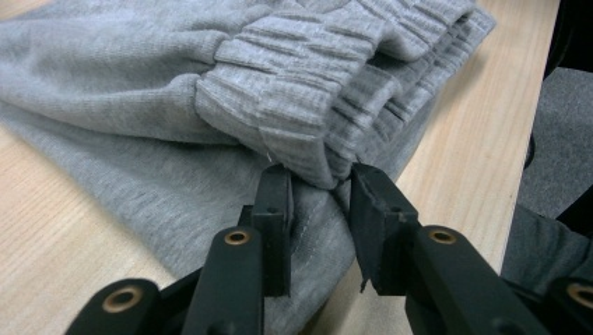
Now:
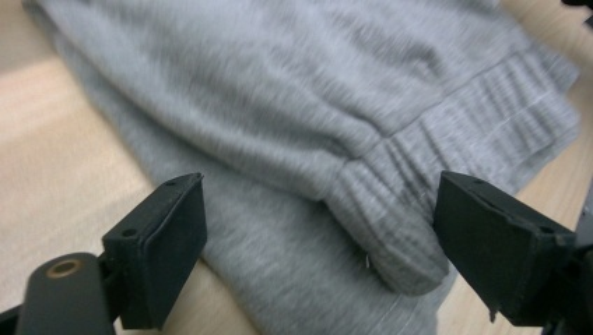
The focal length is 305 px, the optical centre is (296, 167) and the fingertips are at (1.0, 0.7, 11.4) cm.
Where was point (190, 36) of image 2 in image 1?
[77, 49]
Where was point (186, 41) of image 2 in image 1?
[76, 51]
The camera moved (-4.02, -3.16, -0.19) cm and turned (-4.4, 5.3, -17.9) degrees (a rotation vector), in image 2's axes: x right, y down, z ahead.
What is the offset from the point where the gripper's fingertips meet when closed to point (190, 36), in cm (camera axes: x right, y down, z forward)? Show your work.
In image 1: (77, 49)
Lens distortion: small
With the camera's turn undone = (77, 49) rotated by (4.4, -5.3, 17.9) degrees = (78, -63)
Shift in x = 78 - 190 = -112 px
Pixels from centre = 78 - 296 = -218 px
Depth = (focal length × move right - pixels from centre × move ahead) / shift = (305 × (-4.02) - (-218) × (-0.19)) / (-112) = (-1226.1 - 41.42) / (-112) = -1267.52 / (-112) = 11.3 cm
Right of the camera = (x - centre x) × depth / focal length = (190 - 296) × 11.3 / 305 = -3.9 cm
Down from the camera = (y - centre y) × depth / focal length = (36 - 167) × 11.3 / 305 = -4.9 cm
From the fingertips = (right, down, depth) - fingertips = (-3.9, -4.9, 11.3) - (1.0, 0.7, 11.4) = (-4.9, -5.6, -0.1) cm
Would closing now pinch that exact spot? no
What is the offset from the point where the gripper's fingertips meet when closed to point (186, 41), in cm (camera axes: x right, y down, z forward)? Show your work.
In image 1: (76, 51)
Lens distortion: small
With the camera's turn undone = (76, 51) rotated by (4.4, -5.3, 17.9) degrees = (77, -61)
Shift in x = 77 - 186 = -109 px
Pixels from centre = 77 - 296 = -219 px
Depth = (focal length × move right - pixels from centre × move ahead) / shift = (305 × (-4.02) - (-219) × (-0.19)) / (-109) = (-1226.1 - 41.61) / (-109) = -1267.71 / (-109) = 11.6 cm
Right of the camera = (x - centre x) × depth / focal length = (186 - 296) × 11.6 / 305 = -4.2 cm
Down from the camera = (y - centre y) × depth / focal length = (41 - 167) × 11.6 / 305 = -4.8 cm
From the fingertips = (right, down, depth) - fingertips = (-4.2, -4.8, 11.6) - (1.0, 0.7, 11.4) = (-5.2, -5.5, 0.2) cm
Would closing now pinch that exact spot? no
